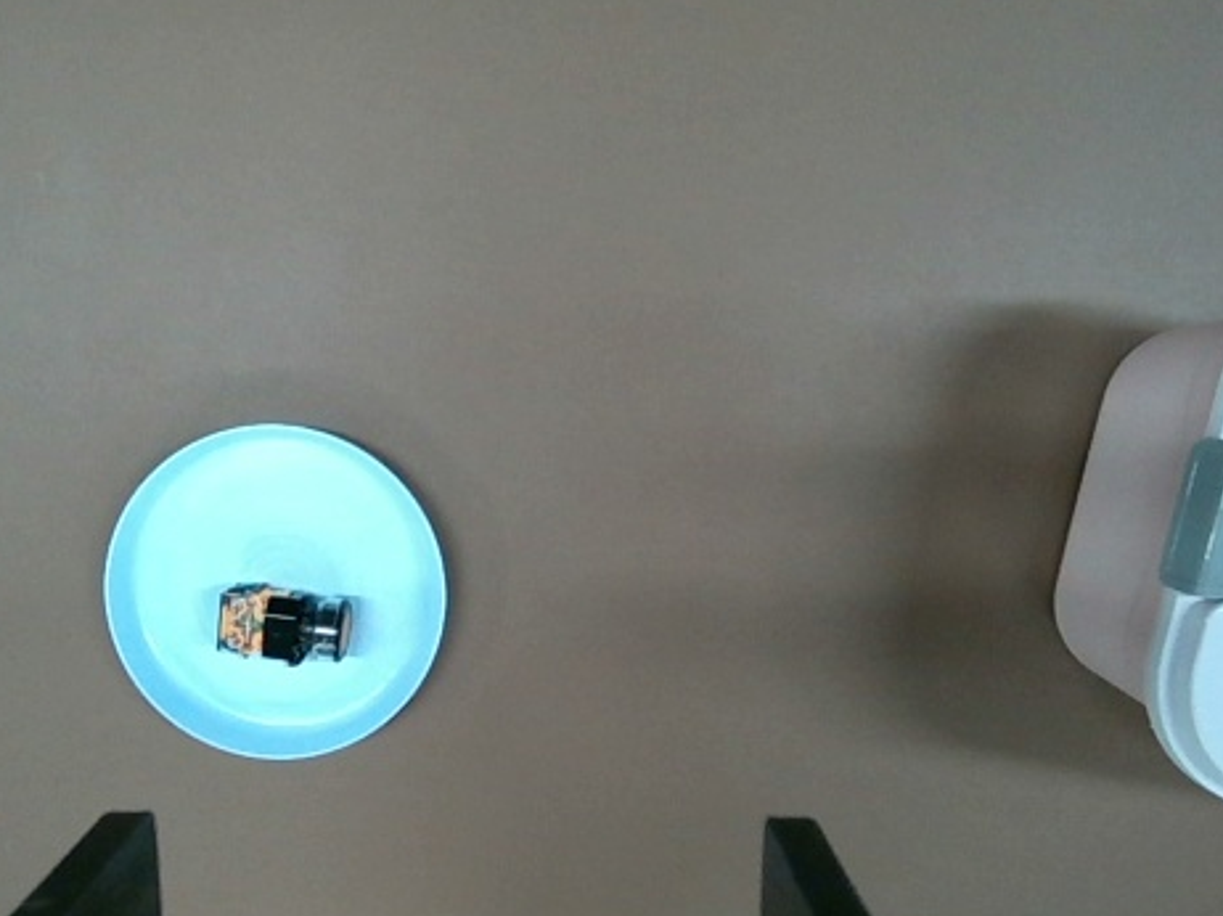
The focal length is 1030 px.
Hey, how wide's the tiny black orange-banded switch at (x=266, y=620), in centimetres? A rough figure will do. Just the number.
3
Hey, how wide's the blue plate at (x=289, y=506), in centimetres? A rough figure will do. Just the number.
19
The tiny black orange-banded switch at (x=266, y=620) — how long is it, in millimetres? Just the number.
69
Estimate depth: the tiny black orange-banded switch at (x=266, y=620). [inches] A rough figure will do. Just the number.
21
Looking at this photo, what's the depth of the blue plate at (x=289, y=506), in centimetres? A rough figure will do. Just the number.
57
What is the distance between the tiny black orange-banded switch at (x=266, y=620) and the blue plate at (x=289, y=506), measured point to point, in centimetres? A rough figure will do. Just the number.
6
